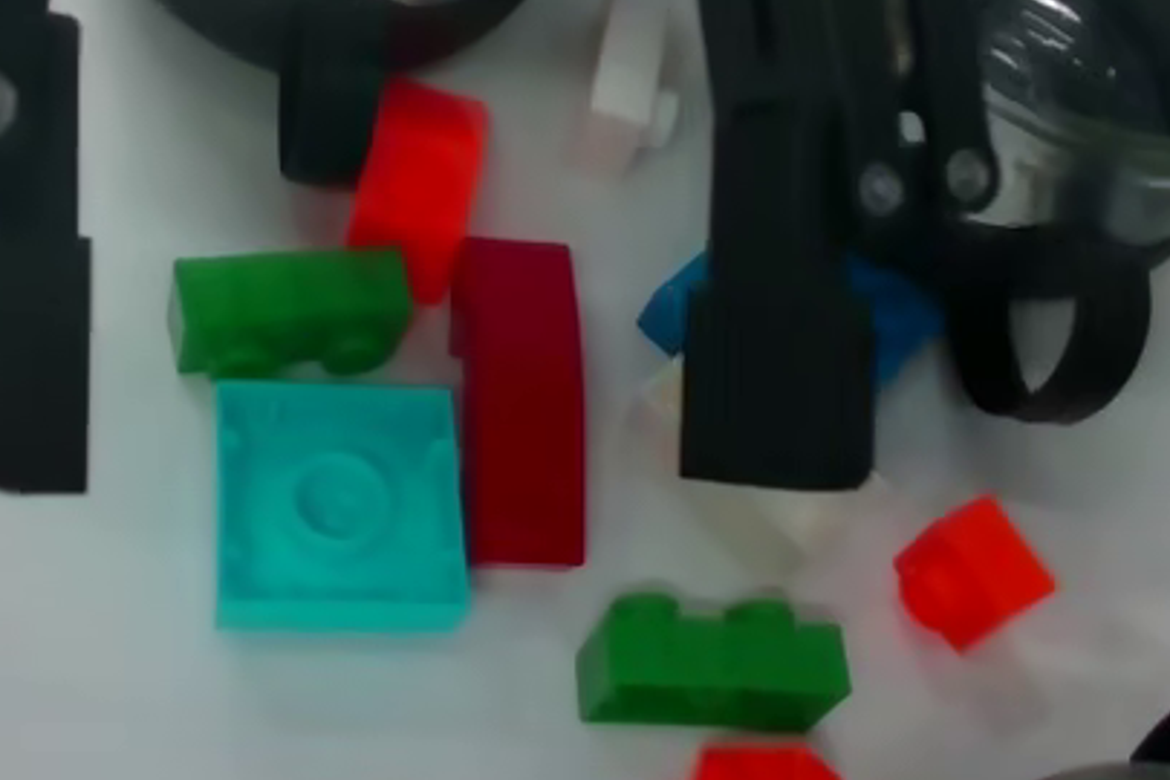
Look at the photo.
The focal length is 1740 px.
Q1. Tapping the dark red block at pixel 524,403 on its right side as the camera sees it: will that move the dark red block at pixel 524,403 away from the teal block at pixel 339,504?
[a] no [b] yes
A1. [a] no

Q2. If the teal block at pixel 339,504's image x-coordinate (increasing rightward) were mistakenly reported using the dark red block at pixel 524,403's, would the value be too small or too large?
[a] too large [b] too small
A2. [a] too large

